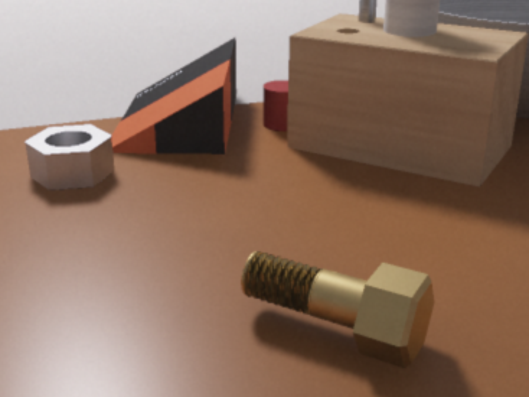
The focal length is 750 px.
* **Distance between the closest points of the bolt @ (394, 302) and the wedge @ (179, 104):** 98 mm
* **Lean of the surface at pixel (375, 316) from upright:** 30 deg
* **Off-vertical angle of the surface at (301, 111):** 0 deg
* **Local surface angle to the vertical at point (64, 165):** 0 deg
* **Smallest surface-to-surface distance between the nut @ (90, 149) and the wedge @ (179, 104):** 6 mm
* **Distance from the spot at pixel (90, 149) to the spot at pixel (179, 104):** 46 mm
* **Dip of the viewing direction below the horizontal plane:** 25 deg
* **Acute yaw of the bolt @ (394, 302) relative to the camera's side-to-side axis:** 29 deg
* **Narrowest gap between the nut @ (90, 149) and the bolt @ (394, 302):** 88 mm
